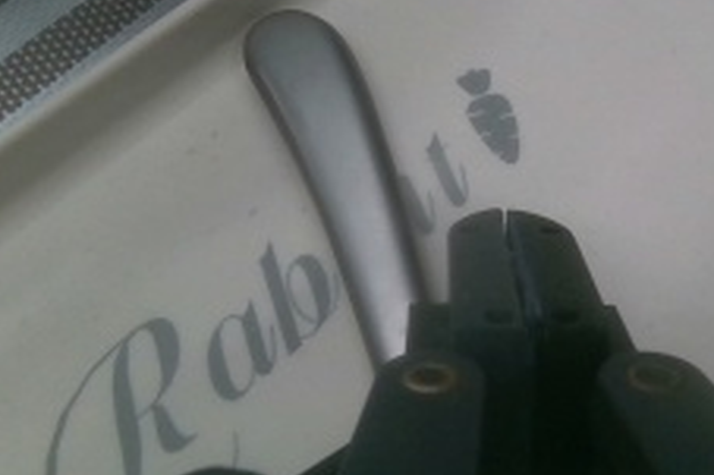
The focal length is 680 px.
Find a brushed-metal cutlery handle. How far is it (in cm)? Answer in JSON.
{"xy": [306, 73], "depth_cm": 12.1}
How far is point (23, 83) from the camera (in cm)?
12.8
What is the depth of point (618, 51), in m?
0.130
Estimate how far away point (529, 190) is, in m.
0.120
